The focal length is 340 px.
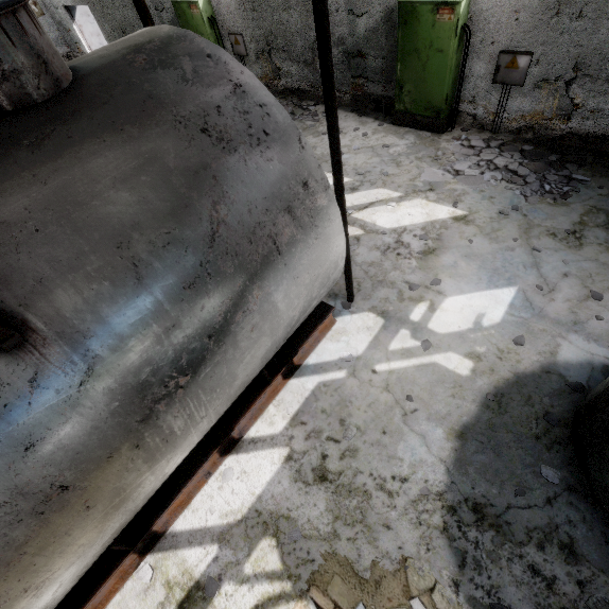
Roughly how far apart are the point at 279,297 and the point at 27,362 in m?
1.88

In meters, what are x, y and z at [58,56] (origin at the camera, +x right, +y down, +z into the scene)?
(-1.80, -1.82, 2.60)

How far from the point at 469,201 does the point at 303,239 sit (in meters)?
4.90

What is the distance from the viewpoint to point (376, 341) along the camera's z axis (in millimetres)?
5076

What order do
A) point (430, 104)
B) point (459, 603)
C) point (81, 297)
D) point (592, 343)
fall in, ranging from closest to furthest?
point (81, 297)
point (459, 603)
point (592, 343)
point (430, 104)

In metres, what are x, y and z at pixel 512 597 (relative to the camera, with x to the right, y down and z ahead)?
(1.99, 2.80, 3.12)

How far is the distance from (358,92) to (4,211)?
960 cm

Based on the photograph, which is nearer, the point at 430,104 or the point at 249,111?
the point at 249,111

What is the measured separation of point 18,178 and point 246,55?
36.8 ft

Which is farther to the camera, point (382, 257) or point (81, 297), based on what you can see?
point (382, 257)

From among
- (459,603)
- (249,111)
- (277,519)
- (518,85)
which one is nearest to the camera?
(249,111)

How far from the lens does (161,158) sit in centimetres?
253

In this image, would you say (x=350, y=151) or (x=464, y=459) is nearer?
(x=464, y=459)

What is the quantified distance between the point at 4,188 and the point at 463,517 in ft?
16.0

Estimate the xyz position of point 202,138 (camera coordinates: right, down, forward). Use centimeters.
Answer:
(-78, -128, 267)

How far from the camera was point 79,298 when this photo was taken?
7.17 feet

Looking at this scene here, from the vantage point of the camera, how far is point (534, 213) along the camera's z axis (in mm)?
6101

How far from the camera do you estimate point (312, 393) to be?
4.75 meters

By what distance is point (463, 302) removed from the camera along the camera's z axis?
521cm

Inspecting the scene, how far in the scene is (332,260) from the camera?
3.76 metres

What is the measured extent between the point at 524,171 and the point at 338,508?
23.4 ft

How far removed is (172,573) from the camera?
376 cm

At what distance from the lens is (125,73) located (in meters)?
2.73
